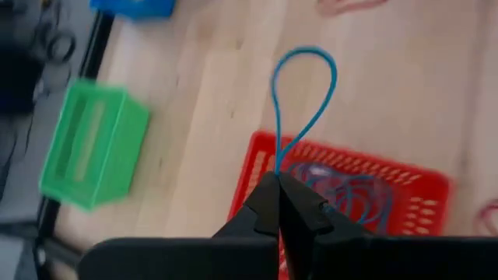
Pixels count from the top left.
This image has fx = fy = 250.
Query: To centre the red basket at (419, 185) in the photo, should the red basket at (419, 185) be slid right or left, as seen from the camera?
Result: left
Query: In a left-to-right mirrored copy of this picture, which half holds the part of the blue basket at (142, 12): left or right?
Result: right
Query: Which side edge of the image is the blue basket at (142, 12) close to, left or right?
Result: left
